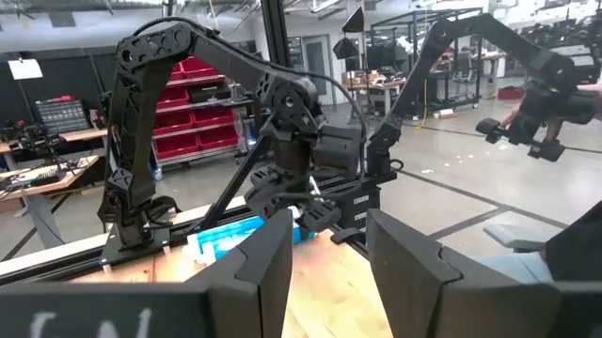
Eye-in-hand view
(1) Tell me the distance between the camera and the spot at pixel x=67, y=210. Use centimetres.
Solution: 316.8 cm.
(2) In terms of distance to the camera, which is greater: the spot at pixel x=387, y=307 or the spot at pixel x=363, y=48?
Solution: The spot at pixel x=363, y=48.
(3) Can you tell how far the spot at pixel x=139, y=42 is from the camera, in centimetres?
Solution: 44.8 cm.
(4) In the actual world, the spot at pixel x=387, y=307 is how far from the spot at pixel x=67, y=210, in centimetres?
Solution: 399.0 cm.
